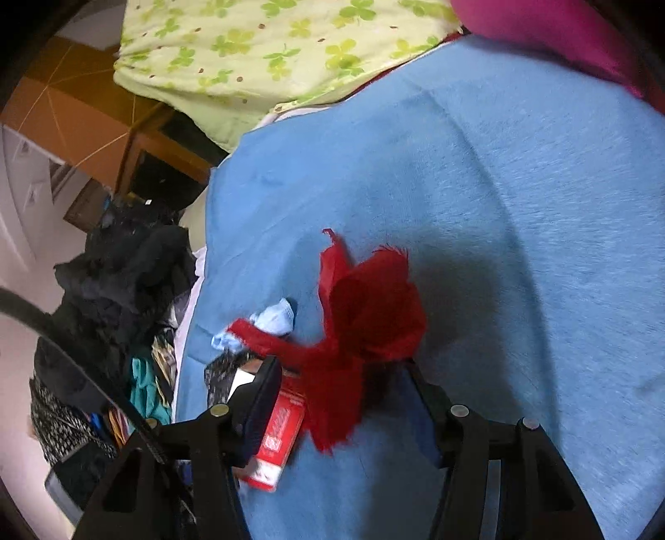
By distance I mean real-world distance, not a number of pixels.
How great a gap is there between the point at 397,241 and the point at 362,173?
110 millimetres

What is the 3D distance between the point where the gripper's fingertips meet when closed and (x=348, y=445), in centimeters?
5.8

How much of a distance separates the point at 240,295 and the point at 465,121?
1.068ft

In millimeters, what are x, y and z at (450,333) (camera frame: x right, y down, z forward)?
(59, 21, 122)

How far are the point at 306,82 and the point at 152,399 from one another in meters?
0.825

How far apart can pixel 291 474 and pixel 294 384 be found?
0.087 m

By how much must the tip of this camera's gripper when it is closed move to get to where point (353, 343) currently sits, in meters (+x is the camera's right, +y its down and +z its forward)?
(0.007, -0.013, -0.012)

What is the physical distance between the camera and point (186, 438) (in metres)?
0.062

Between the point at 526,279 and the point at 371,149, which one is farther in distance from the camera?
the point at 371,149

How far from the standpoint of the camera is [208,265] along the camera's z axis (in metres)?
0.490

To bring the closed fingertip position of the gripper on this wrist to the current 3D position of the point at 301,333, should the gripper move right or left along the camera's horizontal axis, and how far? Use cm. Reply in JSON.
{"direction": "left", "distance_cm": 3.0}

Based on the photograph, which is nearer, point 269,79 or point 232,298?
point 232,298

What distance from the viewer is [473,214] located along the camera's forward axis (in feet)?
0.442

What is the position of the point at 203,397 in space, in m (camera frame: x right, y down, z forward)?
(-0.189, 0.149, 0.303)

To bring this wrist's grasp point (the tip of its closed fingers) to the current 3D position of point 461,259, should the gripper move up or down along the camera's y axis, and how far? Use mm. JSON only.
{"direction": "up", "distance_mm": 55}

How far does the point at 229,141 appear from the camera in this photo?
2.521ft

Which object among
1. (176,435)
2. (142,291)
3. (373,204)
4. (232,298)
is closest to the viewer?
(176,435)

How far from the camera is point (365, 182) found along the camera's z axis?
22.7 centimetres

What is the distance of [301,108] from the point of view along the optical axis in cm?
44.4

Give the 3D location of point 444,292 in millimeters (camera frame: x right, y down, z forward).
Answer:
(59, 0, 133)

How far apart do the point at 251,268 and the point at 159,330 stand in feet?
1.390

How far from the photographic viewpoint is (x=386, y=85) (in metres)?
0.312

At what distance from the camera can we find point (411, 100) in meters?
0.238

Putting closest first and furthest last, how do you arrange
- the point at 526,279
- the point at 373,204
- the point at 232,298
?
the point at 526,279 → the point at 373,204 → the point at 232,298

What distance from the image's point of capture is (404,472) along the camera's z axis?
0.106m

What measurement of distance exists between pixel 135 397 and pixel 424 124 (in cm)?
74.3

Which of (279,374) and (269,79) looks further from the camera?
(269,79)
